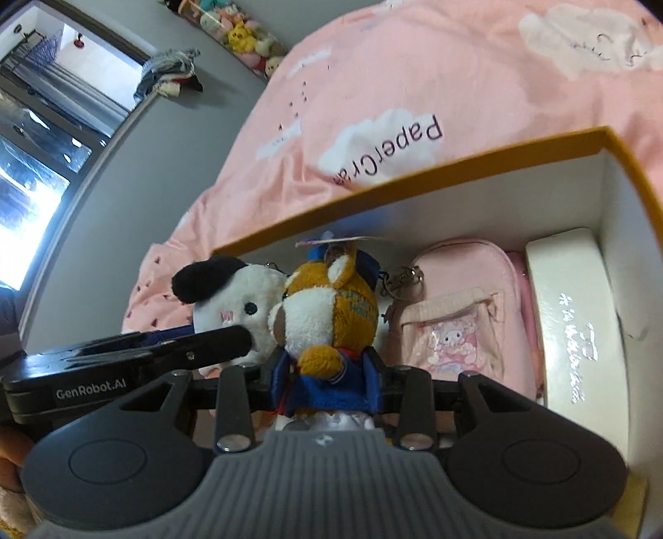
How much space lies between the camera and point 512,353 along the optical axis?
0.137 m

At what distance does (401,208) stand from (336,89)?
280mm

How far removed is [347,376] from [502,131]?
217 mm

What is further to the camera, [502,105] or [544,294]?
[502,105]

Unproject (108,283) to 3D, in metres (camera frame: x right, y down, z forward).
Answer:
(-0.945, 0.022, 1.106)

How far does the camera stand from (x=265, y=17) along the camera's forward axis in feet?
4.491

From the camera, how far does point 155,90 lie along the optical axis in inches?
47.59

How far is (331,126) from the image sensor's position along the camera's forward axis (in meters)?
0.352

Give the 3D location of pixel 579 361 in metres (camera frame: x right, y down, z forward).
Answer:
(0.143, 0.047, 0.128)

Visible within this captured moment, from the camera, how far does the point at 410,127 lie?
0.263 metres

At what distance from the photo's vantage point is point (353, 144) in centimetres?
31.7

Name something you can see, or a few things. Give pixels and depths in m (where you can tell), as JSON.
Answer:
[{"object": "pink pouch", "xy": [460, 315], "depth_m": 0.165}, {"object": "white case", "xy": [576, 315], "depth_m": 0.138}, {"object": "white plush dog", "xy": [245, 303], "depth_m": 0.173}, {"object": "blue outfit", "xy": [330, 394], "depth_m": 0.112}, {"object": "window", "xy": [29, 166]}]

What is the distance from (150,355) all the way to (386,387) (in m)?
0.100

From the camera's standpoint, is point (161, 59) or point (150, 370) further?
point (161, 59)

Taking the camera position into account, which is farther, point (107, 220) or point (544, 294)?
point (107, 220)

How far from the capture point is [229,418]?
0.214ft

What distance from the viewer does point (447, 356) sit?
0.164 m

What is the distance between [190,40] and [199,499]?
2.117 m
